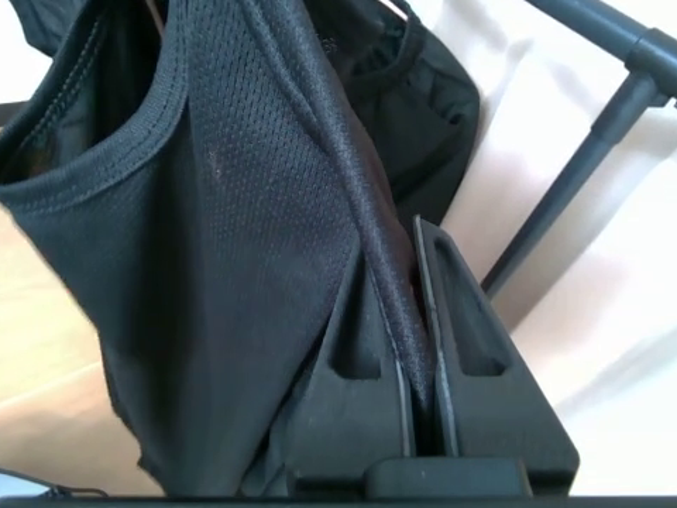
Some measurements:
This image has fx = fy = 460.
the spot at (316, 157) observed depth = 12 centimetres.
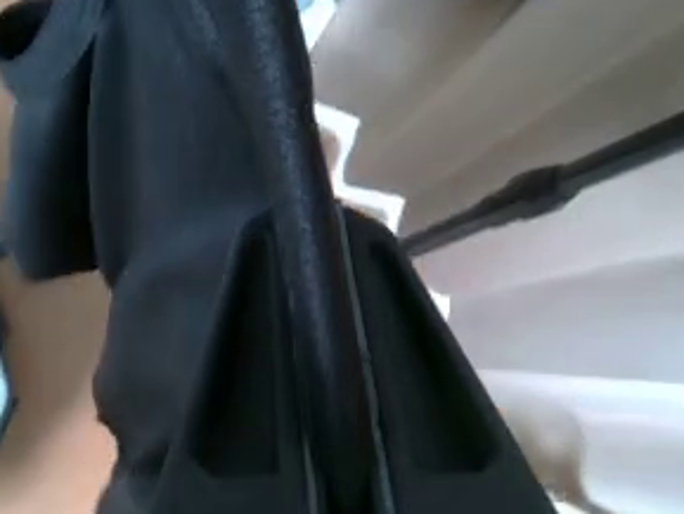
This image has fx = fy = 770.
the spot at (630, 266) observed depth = 83 centimetres.
